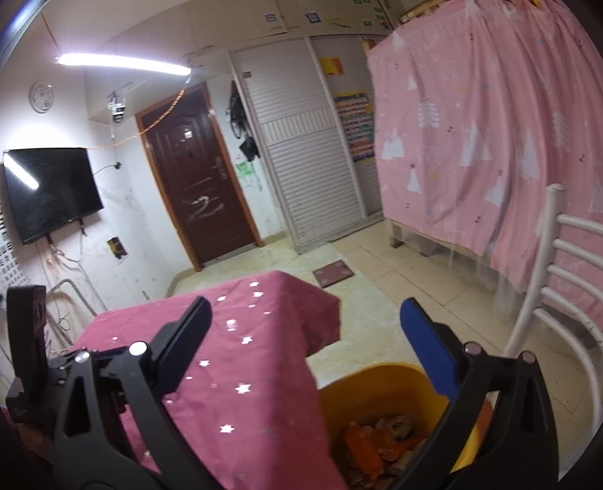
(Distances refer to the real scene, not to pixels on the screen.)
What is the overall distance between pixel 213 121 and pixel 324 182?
141.1 cm

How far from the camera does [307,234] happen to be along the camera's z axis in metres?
2.17

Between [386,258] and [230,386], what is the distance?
1634 millimetres

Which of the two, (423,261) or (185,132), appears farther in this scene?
(185,132)

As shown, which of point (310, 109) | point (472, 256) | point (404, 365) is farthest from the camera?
point (310, 109)

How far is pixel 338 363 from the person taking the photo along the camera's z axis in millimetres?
987

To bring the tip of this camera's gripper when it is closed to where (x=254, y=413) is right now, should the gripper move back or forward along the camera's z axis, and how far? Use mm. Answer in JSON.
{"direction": "forward", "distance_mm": 32}

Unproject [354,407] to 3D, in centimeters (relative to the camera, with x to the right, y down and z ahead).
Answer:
(8.1, 28.0, 30.3)

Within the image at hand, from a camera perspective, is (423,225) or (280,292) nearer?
(280,292)

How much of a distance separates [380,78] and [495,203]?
1.10 meters

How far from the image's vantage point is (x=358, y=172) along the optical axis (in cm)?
215.4

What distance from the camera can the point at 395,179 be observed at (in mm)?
1431

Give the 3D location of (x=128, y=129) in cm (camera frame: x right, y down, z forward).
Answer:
(-204.0, -125.2, 187.2)

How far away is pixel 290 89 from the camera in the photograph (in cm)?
173.3

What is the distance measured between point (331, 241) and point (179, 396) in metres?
2.09

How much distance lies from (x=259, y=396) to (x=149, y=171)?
2757mm

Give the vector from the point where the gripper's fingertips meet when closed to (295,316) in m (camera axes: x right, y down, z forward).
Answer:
(-0.017, 0.087, 0.224)

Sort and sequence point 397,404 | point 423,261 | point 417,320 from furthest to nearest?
point 423,261 → point 397,404 → point 417,320

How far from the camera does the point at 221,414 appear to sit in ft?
0.53

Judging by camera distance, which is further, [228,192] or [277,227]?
[277,227]

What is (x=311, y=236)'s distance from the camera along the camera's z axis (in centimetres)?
218.8

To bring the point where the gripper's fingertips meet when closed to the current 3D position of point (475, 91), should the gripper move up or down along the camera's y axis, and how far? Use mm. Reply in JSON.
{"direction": "up", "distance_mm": 718}

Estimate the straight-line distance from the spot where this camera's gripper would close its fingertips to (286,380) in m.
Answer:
0.14

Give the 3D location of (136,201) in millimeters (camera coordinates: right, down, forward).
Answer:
(-1922, -421, 2114)

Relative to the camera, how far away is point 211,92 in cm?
203.7

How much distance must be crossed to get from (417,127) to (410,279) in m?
0.93

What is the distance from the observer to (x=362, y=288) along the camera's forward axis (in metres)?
1.45
